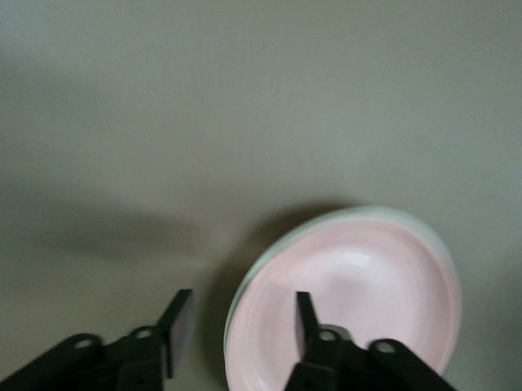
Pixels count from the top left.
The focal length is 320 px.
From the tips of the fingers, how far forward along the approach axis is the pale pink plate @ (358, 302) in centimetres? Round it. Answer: roughly 8 centimeters
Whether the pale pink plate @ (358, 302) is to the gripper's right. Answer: yes
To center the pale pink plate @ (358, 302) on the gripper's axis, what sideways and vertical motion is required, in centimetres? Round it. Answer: right 9 centimeters, down 3 centimeters
